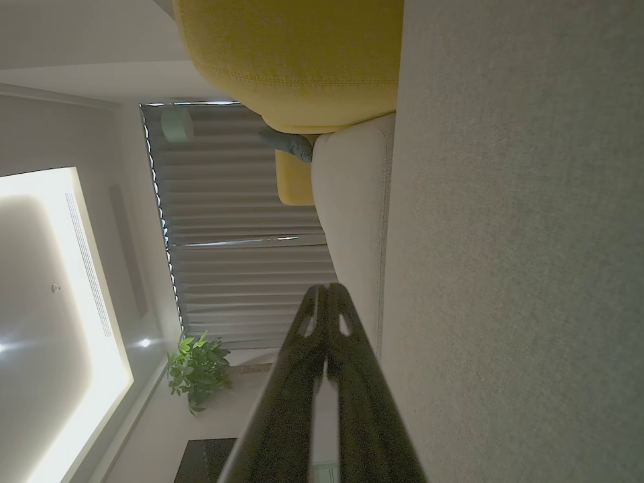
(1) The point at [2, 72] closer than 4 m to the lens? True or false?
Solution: True
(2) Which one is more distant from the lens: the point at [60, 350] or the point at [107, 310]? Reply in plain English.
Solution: The point at [107, 310] is deeper.
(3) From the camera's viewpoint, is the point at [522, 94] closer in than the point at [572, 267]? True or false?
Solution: False
